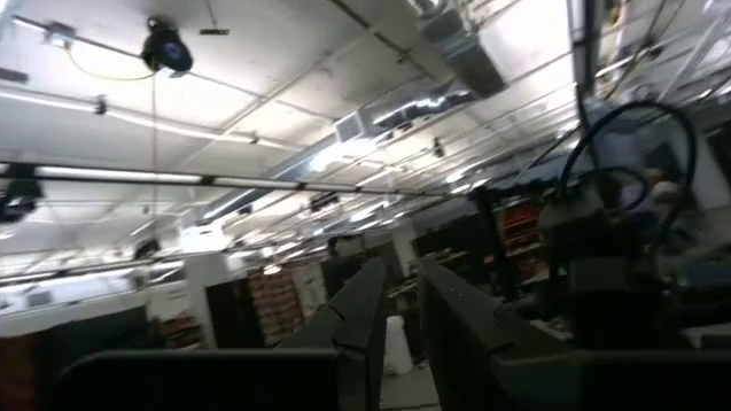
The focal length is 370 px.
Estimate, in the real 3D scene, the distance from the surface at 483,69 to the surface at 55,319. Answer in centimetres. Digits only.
528.7
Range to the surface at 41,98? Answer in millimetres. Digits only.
2622
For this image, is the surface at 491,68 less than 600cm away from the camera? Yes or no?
yes
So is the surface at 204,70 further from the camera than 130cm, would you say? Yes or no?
yes
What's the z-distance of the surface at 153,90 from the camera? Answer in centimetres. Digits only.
292.6
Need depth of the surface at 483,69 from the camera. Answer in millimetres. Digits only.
3351
